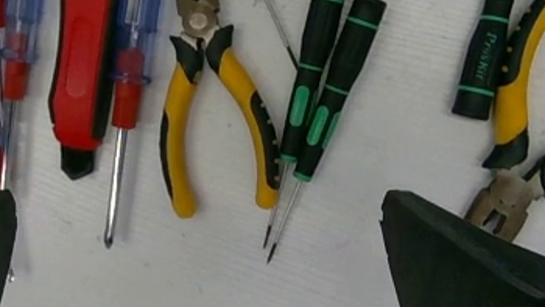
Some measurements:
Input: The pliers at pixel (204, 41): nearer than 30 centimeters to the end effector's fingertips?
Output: yes
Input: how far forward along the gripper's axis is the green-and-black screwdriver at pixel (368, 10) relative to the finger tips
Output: 149 millimeters
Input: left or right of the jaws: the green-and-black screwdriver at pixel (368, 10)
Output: right
